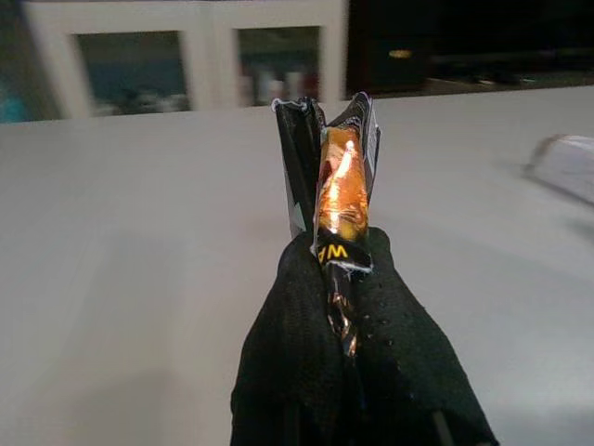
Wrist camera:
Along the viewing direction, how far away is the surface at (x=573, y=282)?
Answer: 192mm.
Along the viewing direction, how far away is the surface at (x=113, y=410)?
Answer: 143mm.
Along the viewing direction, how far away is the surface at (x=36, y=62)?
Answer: 835mm.
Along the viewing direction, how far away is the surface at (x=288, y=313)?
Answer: 64mm.
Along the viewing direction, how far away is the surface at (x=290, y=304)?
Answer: 66mm.
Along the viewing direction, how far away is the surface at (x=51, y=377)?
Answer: 157mm.
